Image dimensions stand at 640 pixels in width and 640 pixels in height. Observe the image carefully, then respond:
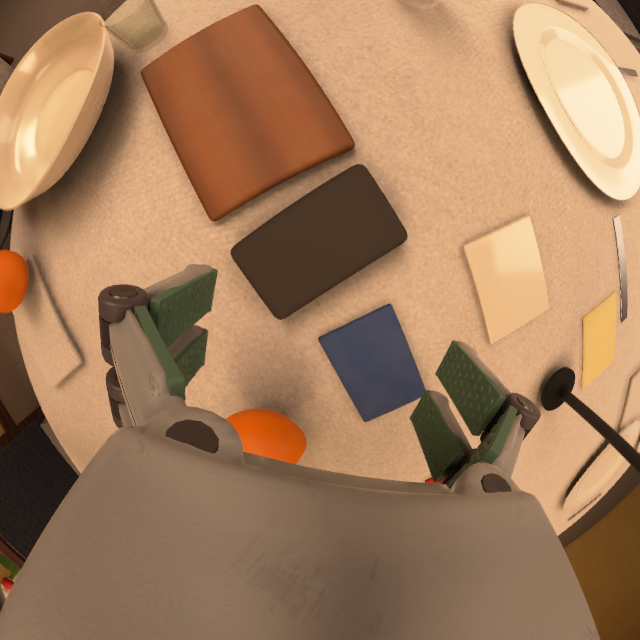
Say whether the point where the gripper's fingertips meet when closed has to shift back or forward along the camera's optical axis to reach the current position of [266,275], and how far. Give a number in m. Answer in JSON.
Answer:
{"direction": "forward", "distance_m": 0.102}

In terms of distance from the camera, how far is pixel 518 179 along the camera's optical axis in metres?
0.221

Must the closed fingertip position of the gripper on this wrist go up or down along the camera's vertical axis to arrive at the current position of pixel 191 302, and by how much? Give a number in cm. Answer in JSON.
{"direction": "up", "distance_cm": 2.2}

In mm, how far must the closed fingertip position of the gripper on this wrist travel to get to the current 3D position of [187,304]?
65

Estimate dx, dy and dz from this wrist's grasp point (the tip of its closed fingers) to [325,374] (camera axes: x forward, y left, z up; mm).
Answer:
(162, -3, -42)

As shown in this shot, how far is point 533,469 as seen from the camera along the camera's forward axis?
363 mm

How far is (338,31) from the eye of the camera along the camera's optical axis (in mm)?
175

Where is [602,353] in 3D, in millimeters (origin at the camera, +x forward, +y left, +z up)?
(285, -462, -55)

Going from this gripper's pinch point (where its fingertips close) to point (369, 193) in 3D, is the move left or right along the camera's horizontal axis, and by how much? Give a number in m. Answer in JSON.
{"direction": "right", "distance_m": 0.038}

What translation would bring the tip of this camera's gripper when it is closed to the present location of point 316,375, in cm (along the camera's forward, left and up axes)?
(16.2, 0.6, -4.3)

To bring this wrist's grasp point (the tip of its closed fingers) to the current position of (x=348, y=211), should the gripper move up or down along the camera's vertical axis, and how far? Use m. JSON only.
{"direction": "up", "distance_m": 0.104}

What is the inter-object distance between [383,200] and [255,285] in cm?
13.0

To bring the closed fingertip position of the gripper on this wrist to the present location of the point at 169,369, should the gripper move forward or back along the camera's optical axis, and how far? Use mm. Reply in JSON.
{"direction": "back", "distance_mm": 79}

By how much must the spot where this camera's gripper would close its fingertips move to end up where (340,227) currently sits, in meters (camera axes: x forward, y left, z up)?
(0.090, -0.014, 0.091)

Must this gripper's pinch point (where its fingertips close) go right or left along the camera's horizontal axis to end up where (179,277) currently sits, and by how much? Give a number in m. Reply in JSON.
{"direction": "left", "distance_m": 0.053}

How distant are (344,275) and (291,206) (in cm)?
7.3

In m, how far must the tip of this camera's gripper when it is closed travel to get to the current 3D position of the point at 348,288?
0.143

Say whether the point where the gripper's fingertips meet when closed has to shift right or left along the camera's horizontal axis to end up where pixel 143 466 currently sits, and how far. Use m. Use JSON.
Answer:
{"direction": "left", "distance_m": 0.024}

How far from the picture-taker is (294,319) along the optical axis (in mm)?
271

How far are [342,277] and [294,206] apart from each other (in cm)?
7.2
